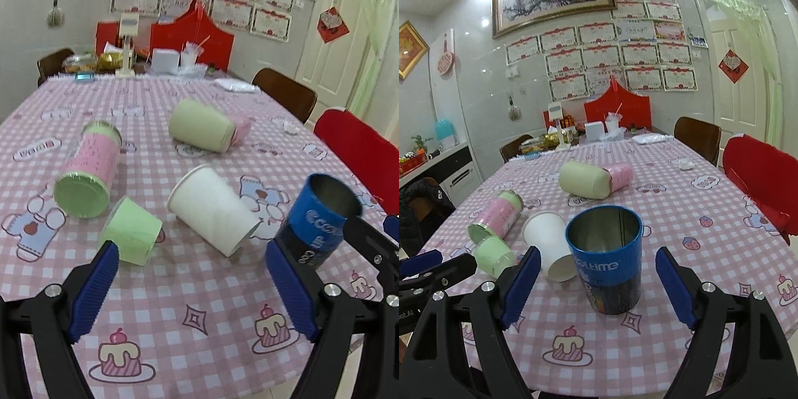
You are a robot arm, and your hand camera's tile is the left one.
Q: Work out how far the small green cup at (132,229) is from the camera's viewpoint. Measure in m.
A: 0.198m
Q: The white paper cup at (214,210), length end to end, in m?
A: 0.088m
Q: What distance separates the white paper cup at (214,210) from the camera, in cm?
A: 23.6cm
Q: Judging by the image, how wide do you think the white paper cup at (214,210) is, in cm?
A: 6.0cm
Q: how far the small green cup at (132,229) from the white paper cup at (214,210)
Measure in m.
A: 0.084m
